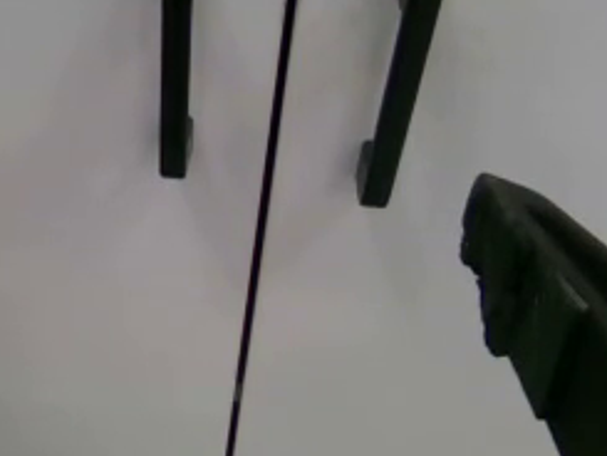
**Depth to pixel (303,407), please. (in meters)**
It's roughly 0.491 meters from the lens.

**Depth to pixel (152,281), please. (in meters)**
It's roughly 0.416 meters from the lens.

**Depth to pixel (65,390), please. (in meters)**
It's roughly 0.477 meters from the lens.

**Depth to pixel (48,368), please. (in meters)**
It's roughly 0.462 meters from the lens.

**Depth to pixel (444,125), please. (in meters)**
It's roughly 0.359 meters from the lens.

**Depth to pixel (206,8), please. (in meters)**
It's roughly 0.315 meters from the lens.

